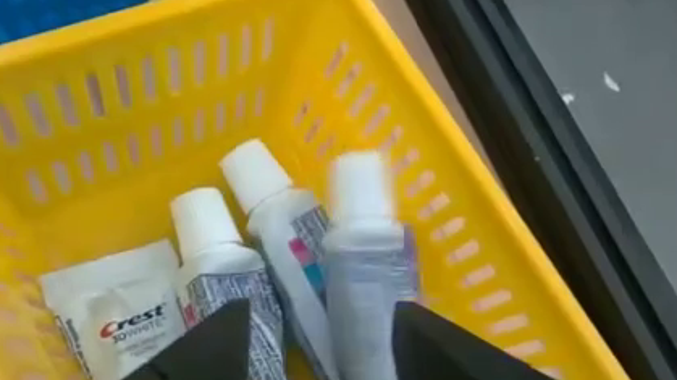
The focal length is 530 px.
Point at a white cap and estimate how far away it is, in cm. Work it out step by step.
Location: (257, 177)
Opposite edges: (238, 148), (267, 196)
Size in the image = sqrt((267 - 238)^2 + (196 - 148)^2) = 56 px
Physical size: about 1.7 cm
Depth = focal length * physical size / size in the image = 530 * 1.7 / 56 = 16.1 cm
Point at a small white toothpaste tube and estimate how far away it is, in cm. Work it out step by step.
Location: (110, 296)
Opposite edges: (66, 334), (175, 301)
Size in the image = sqrt((175 - 66)^2 + (334 - 301)^2) = 114 px
Physical size: about 2.9 cm
Depth = focal length * physical size / size in the image = 530 * 2.9 / 114 = 13.5 cm
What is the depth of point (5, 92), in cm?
11.2
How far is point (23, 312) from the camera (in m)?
0.113
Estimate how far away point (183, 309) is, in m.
0.136
